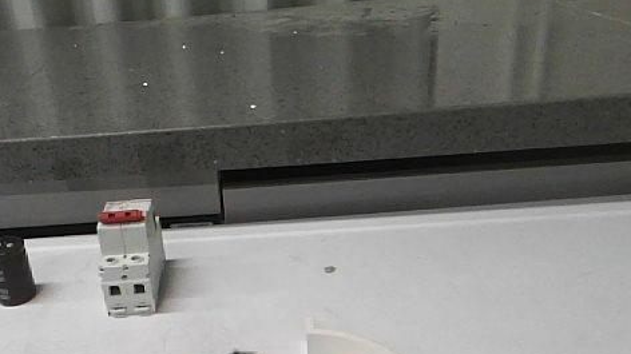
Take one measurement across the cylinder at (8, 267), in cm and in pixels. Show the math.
Real size ≈ 5.3 cm
Endpoints: (0, 237), (18, 304)
Size in pixels = √((18 - 0)² + (304 - 237)²) = 69 px
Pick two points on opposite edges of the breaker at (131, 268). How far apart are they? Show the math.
Real size ≈ 8.3 cm
Endpoints: (129, 201), (133, 314)
Size in pixels = √((133 - 129)² + (314 - 201)²) = 113 px
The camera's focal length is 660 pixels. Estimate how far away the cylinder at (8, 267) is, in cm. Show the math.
Distance from the camera = focal length · real size / size in pixels = 660 · 5.3 / 69 = 50.7 cm
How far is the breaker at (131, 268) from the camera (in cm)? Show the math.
Distance from the camera = focal length · real size / size in pixels = 660 · 8.3 / 113 = 48.5 cm
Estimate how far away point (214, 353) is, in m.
0.431
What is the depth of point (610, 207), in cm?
56.0
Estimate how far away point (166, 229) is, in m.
0.599
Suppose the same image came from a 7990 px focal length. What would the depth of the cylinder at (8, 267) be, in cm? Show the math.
Distance from the camera = focal length · real size / size in pixels = 7990 · 5.3 / 69 = 613.7 cm
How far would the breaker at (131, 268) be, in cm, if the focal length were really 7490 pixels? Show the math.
Distance from the camera = focal length · real size / size in pixels = 7490 · 8.3 / 113 = 550.2 cm
